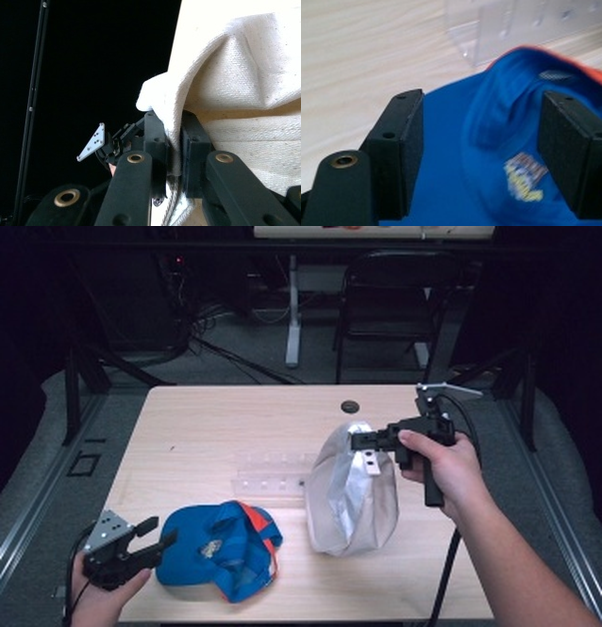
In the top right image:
(1) Figure out whether the surface at (594, 191) or the surface at (446, 188) is nearer the camera.
A) the surface at (446, 188) B) the surface at (594, 191)
Solution: B
(2) Looking at this photo, is the blue cap located at (515, 182) farther from the camera than the surface at (405, 160)?
A) Yes B) No
Solution: A
(3) Looking at this photo, would you say the surface at (562, 133) is nearer to the camera than the surface at (441, 161)?
A) No B) Yes
Solution: B
